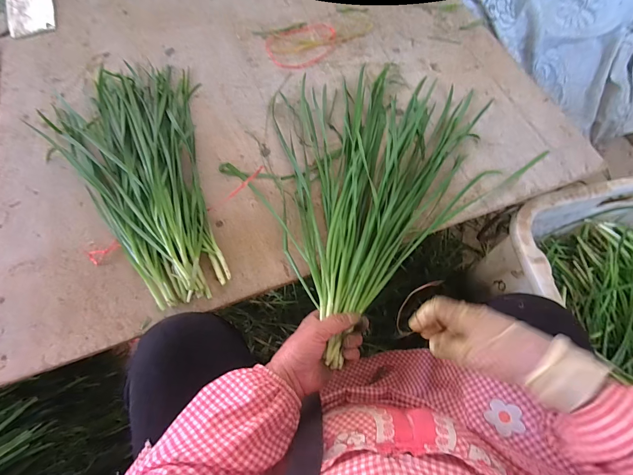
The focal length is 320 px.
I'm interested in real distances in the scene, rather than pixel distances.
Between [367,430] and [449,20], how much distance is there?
727 millimetres

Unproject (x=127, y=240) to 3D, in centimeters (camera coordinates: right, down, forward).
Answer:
(-26.1, 0.4, 43.7)

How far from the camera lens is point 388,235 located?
426 mm

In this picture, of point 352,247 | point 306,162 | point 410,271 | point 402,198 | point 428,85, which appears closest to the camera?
point 352,247

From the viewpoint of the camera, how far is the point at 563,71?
0.81 m

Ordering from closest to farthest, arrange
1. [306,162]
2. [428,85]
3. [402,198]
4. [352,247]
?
[352,247], [402,198], [306,162], [428,85]

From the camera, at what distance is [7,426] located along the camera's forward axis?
0.49m

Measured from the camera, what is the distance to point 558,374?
0.25 metres

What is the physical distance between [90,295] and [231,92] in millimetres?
402

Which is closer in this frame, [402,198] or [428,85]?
[402,198]

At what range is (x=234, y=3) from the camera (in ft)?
2.18

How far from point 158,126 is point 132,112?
5.6 cm

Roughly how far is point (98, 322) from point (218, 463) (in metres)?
0.27

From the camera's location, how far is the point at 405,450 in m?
0.26

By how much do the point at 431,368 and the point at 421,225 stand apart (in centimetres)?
20.0

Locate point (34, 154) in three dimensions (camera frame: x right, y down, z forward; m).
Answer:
(-0.460, -0.136, 0.518)

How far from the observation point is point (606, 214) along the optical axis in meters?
0.59

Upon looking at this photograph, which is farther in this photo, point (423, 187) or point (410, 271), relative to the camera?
point (410, 271)

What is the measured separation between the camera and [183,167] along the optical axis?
49.0 centimetres

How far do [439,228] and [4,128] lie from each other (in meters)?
0.73

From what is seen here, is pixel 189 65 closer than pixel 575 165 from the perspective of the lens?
No

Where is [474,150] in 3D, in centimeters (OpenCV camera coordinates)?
(25.3, -13.8, 50.5)

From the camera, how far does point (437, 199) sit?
475 mm
